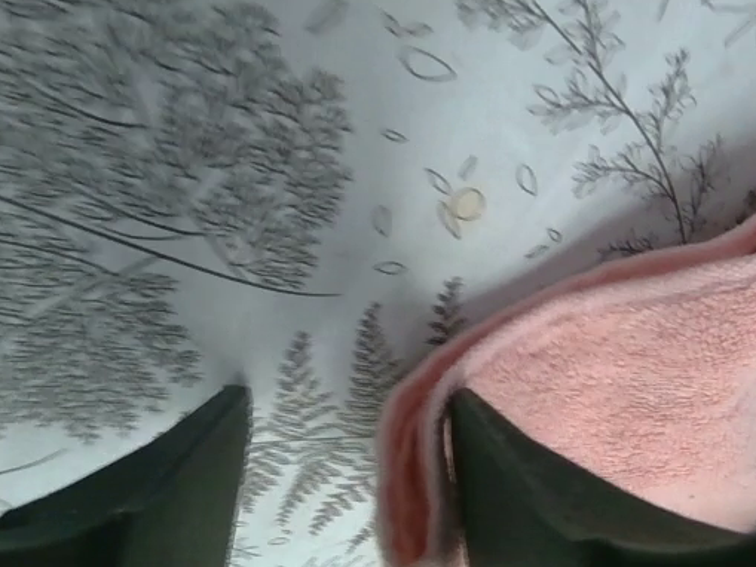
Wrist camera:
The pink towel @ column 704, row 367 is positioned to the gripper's right.
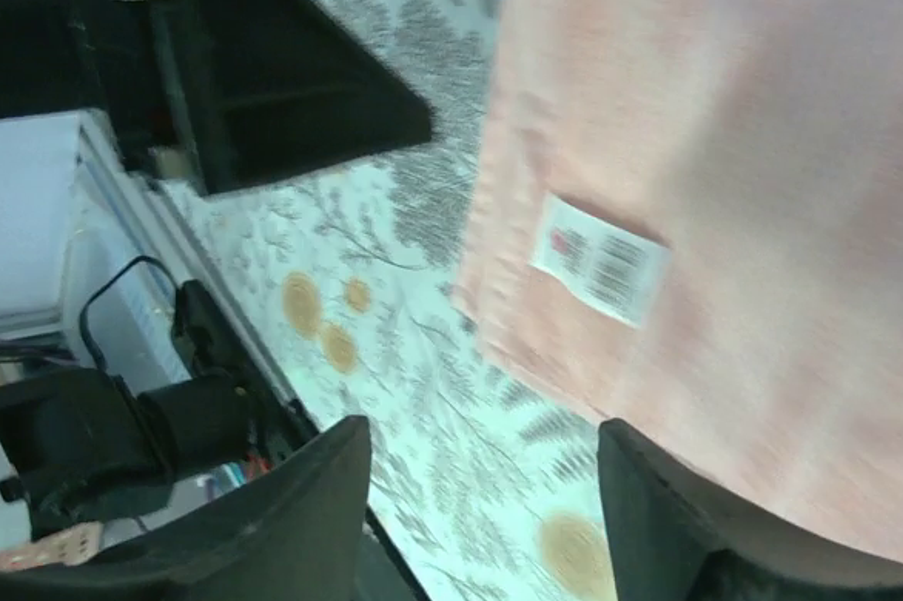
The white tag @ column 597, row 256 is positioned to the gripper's right.
